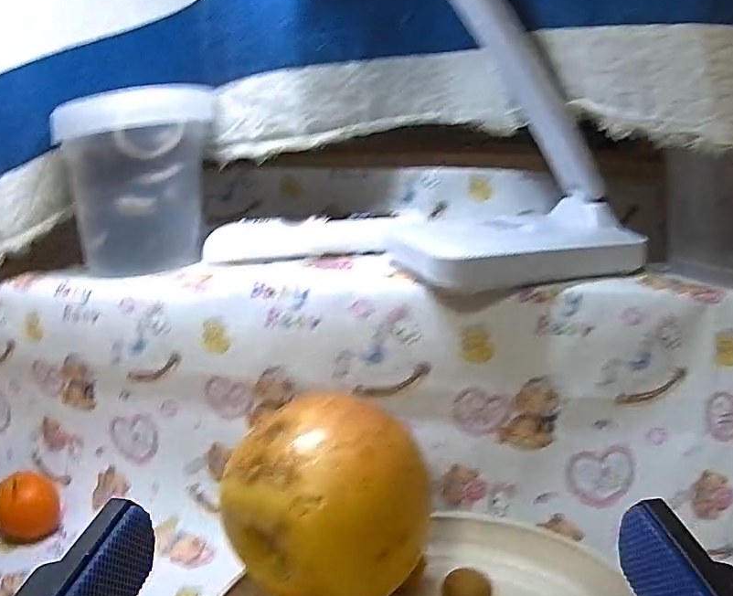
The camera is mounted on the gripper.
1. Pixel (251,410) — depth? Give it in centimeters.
About 29.1 cm from the camera.
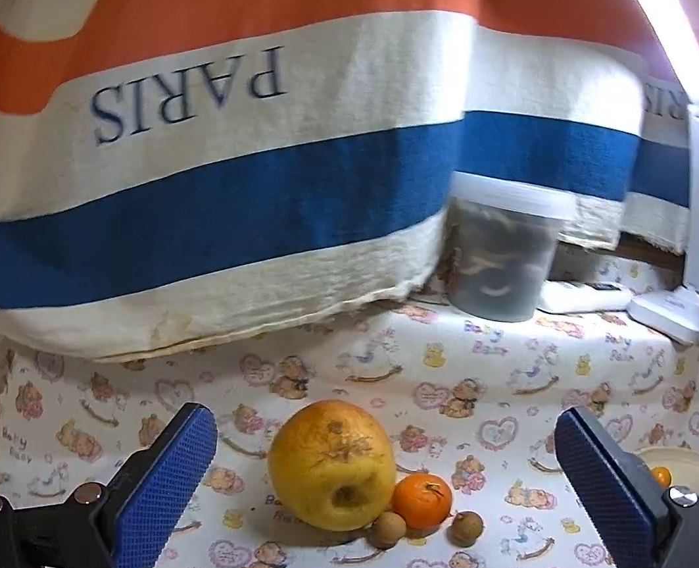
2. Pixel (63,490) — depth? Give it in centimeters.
About 24.0 cm from the camera.
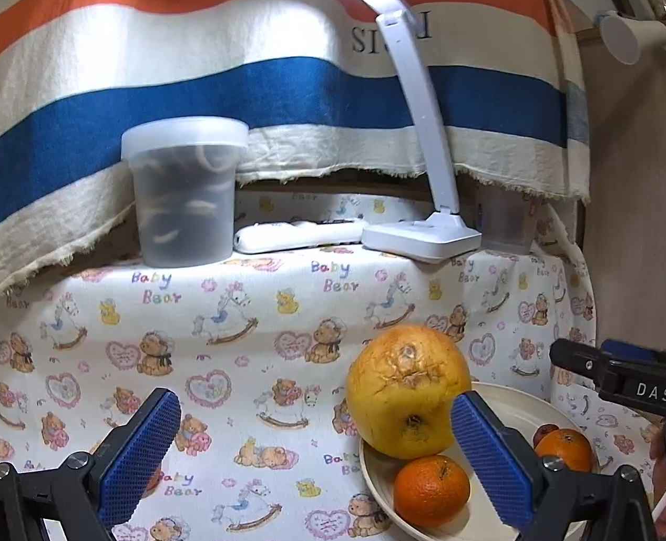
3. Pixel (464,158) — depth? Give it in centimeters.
About 29.3 cm from the camera.
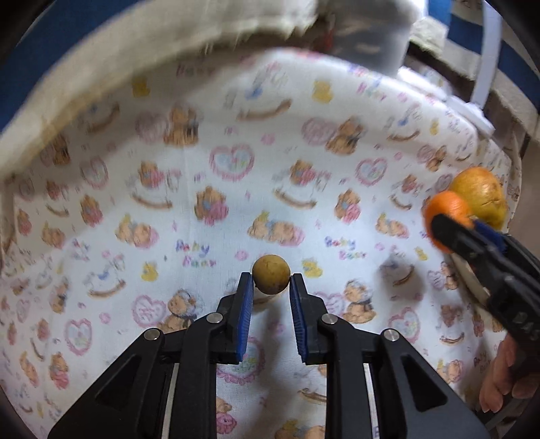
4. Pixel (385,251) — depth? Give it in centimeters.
About 18.0 cm from the camera.
